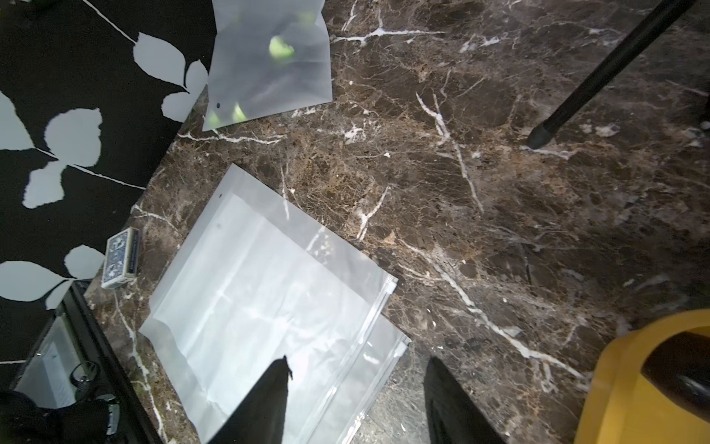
<question>depth from camera for pixel 92,310</question>
<answer>Maybe 17.8 inches.</answer>
<question>What distance separates the blue card box at 120,264 from the camera?</question>
<answer>Its depth is about 16.8 inches.</answer>
<question>What's the camera depth reading for the flat empty bags at 268,299?</question>
<answer>It's about 12.5 inches away.</answer>
<question>camera to pixel 375,355 longer than camera to pixel 127,414?</question>
<answer>No</answer>
